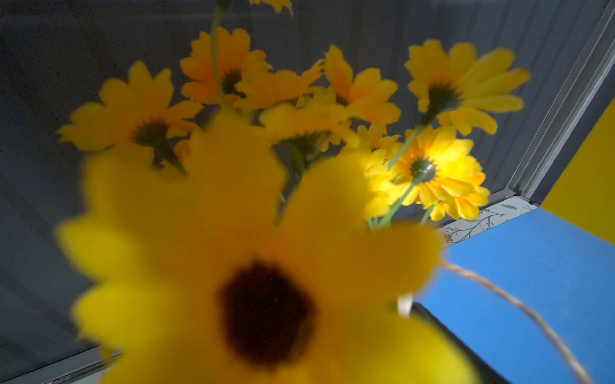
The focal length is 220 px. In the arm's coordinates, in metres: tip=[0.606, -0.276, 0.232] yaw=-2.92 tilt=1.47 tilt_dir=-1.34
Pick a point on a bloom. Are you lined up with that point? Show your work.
Bloom: pixel (460, 85)
Spot straight below the gripper: (311, 374)
Error right in the image: about 0.067 m
Error up in the image: about 0.045 m
Image right, in the arm's axes = (cos(yaw), sin(yaw)) = (cos(-2.92), sin(-2.92)) = (-0.976, -0.220)
Image up, in the arm's axes = (-sin(yaw), cos(yaw)) = (0.220, -0.976)
Move = error right * image right + error up * image up = 0.067 * (-0.976, -0.220) + 0.045 * (0.220, -0.976) = (-0.055, -0.059) m
Goal = tip + move = (0.606, -0.276) + (-0.055, -0.059) = (0.551, -0.335) m
Length of the move = sqrt((-0.055)^2 + (-0.059)^2) = 0.081 m
Lined up (within 0.02 m)? 0.081 >= 0.02, so no
